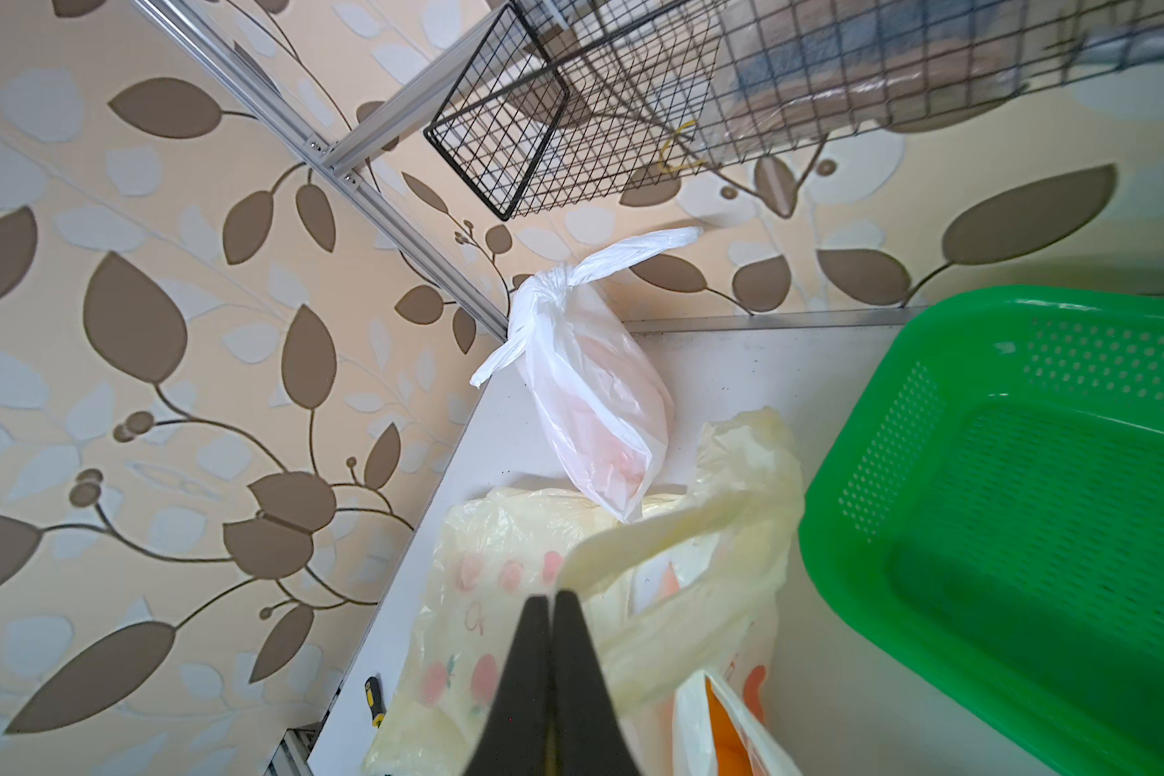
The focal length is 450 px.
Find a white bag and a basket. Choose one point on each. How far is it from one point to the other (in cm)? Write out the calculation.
White bag: at (603, 402), depth ≈ 47.7 cm
Basket: at (988, 534), depth ≈ 34.1 cm
Difference across the image ≈ 28.6 cm
Depth difference = 47.7 − 34.1 = 13.6 cm
Distance = √(difference across the image² + depth difference²) = √(28.6² + 13.6²) = 31.7 cm
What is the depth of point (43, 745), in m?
0.541
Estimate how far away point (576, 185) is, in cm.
54.6
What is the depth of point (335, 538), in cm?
75.8
